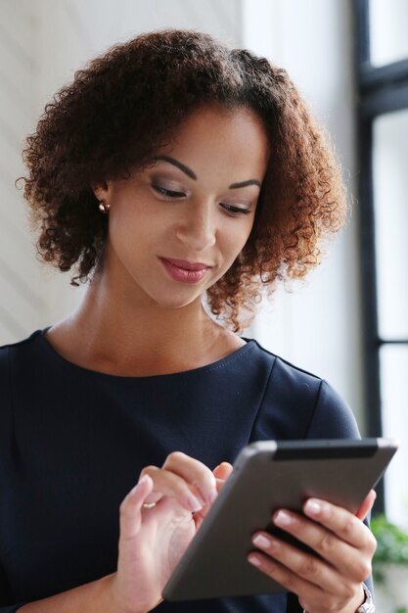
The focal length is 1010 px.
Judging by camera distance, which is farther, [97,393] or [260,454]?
[97,393]

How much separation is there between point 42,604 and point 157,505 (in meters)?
0.26

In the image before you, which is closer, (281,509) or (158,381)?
(281,509)

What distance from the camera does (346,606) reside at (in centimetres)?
123

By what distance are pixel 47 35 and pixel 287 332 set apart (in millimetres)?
1273

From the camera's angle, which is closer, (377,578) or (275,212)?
(275,212)

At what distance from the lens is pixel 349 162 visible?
2.97 m

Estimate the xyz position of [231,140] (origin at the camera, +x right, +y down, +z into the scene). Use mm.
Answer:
(37, -224, 1364)

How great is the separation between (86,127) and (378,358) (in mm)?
1752

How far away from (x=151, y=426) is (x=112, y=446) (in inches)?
2.5

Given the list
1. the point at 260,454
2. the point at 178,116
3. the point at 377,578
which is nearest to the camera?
the point at 260,454

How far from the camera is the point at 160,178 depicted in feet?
4.46

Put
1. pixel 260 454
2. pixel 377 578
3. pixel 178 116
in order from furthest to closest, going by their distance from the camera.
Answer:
pixel 377 578 > pixel 178 116 > pixel 260 454

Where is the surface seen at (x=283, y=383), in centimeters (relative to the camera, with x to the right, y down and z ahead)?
(12, 11, 150)

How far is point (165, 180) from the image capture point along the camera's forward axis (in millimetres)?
1355

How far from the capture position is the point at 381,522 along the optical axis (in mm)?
2838

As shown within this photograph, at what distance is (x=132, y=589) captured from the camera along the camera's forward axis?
1.19 m

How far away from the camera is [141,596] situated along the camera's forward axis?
120 cm

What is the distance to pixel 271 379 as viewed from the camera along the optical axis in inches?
59.4

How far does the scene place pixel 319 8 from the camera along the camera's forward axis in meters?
2.95

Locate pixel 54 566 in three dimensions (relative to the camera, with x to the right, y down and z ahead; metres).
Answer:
(-0.20, 0.35, 1.37)

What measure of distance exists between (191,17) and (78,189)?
160 centimetres

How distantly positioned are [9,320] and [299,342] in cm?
98
